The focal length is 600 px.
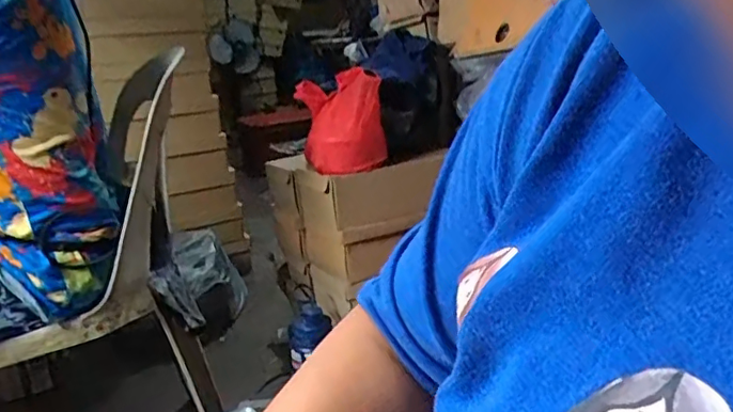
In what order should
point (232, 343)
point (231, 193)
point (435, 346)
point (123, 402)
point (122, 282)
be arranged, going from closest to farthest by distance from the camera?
point (435, 346) < point (122, 282) < point (123, 402) < point (232, 343) < point (231, 193)

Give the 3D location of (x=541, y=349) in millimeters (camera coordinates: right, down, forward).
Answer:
(55, 45, 190)

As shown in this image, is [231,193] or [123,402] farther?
[231,193]

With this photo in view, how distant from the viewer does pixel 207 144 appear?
6.484 ft

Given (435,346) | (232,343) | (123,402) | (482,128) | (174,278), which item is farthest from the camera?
(232,343)

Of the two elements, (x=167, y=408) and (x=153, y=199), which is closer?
(x=153, y=199)

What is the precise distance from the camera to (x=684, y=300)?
166 millimetres

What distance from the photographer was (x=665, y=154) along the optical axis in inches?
6.79

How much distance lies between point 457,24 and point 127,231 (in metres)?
0.698

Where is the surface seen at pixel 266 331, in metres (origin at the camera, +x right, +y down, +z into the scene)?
(-0.295, 0.370, 1.773)

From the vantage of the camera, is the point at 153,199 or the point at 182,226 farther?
the point at 182,226

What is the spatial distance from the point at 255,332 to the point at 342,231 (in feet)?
2.583

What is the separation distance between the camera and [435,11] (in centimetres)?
121.5

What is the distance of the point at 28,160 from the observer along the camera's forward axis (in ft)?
2.656

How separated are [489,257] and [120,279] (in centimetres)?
80.8

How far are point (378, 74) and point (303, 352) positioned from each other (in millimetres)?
522

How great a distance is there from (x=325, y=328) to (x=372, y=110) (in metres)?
0.402

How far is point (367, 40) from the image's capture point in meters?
2.701

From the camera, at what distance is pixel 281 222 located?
1.311 m

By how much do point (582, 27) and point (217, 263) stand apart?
1.556 meters

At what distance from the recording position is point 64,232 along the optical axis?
2.792ft

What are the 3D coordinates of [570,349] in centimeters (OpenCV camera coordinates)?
(6.2, 4.4, 18.4)

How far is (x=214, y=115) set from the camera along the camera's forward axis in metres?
1.956
